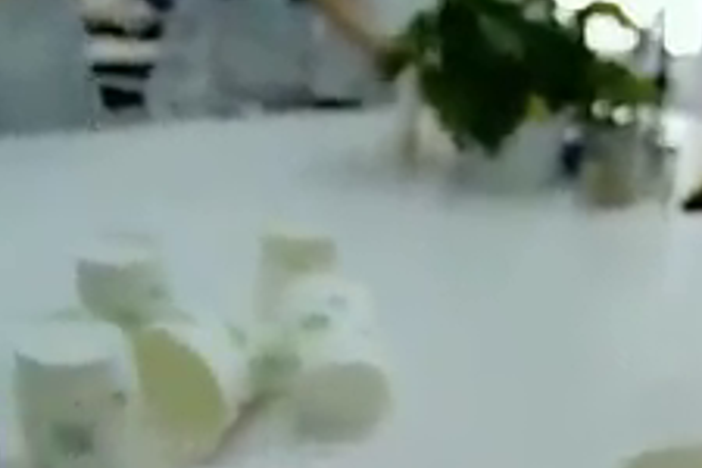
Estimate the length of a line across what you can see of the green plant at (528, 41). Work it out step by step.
Real size ≈ 31.0 cm
Edges: (416, 77), (622, 12)
Apparent size = √((622 − 416)² + (77 − 12)²) = 216 px
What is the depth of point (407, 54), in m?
0.99
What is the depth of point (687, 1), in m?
5.16
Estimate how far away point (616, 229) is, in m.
0.75
